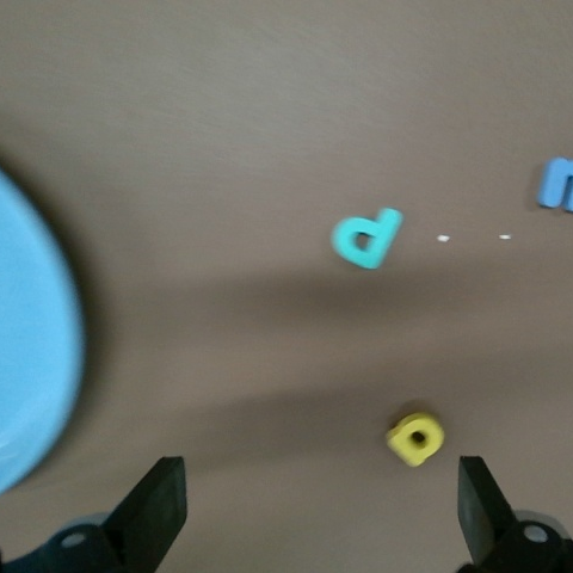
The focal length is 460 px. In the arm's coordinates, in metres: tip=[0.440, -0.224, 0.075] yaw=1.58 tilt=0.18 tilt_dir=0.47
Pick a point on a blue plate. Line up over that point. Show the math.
Blue plate: at (23, 305)
Where the gripper would land: (320, 373)
Offset right in the picture: about -0.135 m
Offset up in the picture: about 0.045 m
Picture right, in the arm's axes = (cos(yaw), sin(yaw)) = (cos(1.58), sin(1.58)) = (-0.009, 1.000)
Picture up, in the arm's axes = (-sin(yaw), cos(yaw)) = (-1.000, -0.009)
Move = offset right * picture right + offset up * picture up = -0.135 * (-0.009, 1.000) + 0.045 * (-1.000, -0.009) = (-0.044, -0.135) m
Target = tip + move = (0.440, -0.224) + (-0.044, -0.135) = (0.396, -0.359) m
Distance to move = sqrt((-0.044)^2 + (-0.135)^2) = 0.142 m
Lined up before the move (within 0.02 m)? 0.142 >= 0.02, so no
